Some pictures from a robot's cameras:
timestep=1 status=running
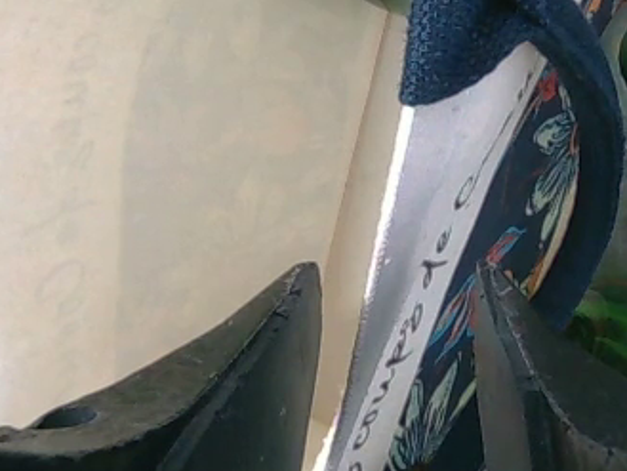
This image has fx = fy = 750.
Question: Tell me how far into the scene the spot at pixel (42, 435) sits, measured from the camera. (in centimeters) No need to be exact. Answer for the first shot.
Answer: 7 cm.

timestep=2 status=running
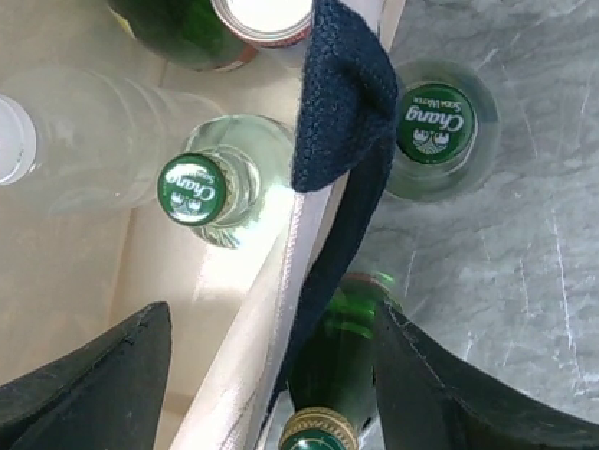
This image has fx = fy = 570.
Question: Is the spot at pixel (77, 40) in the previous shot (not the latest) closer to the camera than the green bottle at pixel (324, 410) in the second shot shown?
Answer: No.

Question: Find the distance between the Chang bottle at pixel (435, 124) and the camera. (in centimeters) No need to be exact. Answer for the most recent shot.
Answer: 19 cm.

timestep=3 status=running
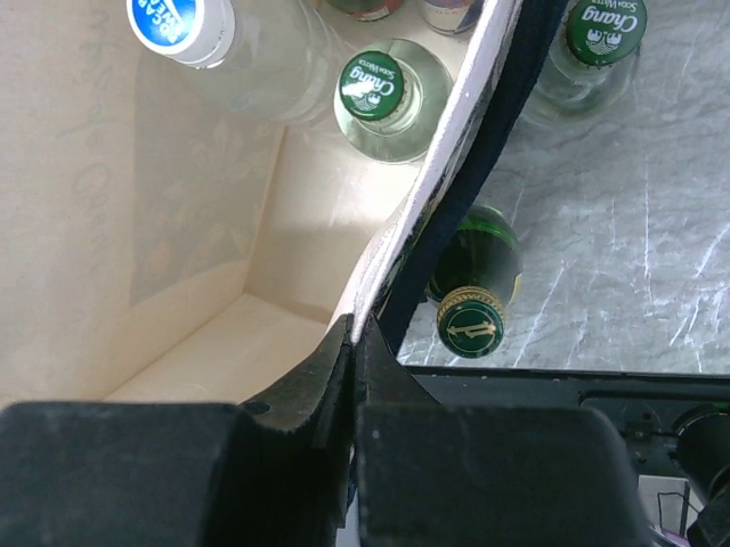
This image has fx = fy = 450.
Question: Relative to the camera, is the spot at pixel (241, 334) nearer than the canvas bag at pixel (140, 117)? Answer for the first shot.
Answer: Yes.

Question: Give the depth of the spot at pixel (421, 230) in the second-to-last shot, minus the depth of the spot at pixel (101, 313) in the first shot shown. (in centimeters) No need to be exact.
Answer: 6 cm.

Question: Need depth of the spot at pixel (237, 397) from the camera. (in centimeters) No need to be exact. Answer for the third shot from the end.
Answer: 9 cm.

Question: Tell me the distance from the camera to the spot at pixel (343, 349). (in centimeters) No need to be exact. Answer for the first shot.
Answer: 43 cm.

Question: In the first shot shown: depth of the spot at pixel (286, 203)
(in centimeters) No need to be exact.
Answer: 38 cm.

